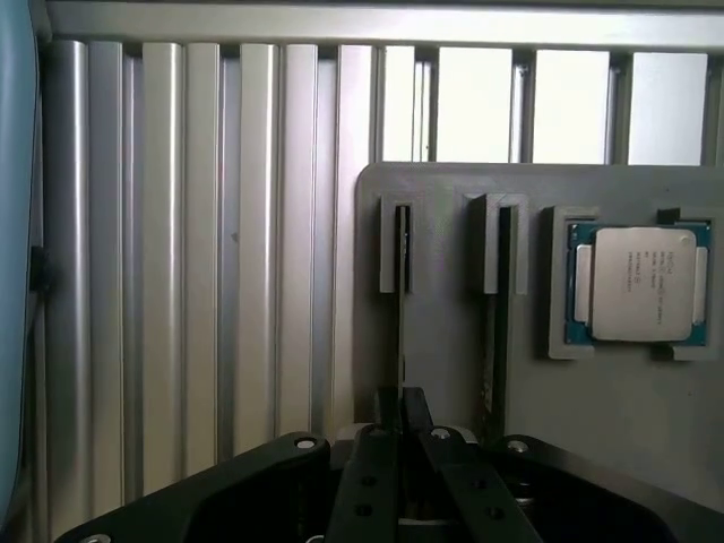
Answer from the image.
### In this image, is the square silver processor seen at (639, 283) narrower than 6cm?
Yes

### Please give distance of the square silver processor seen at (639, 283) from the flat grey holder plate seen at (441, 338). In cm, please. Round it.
7cm

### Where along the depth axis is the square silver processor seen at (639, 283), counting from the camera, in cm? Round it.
16cm

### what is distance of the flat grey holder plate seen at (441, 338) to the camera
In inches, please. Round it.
7in

